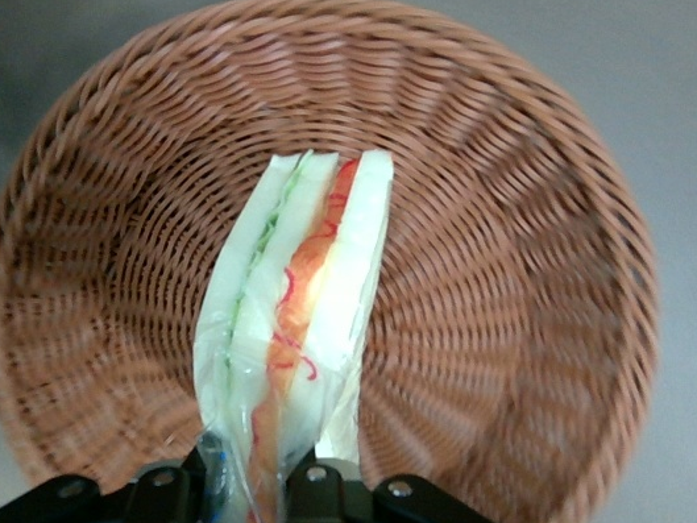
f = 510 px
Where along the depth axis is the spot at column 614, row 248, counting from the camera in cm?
21.0 centimeters
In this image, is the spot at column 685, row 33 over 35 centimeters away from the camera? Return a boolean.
False
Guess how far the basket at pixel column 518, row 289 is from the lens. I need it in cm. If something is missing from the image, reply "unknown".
25.5 centimeters
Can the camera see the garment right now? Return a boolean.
False
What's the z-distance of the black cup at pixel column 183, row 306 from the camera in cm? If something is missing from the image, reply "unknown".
unknown
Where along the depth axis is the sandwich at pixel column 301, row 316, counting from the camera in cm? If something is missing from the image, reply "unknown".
13.7 centimeters
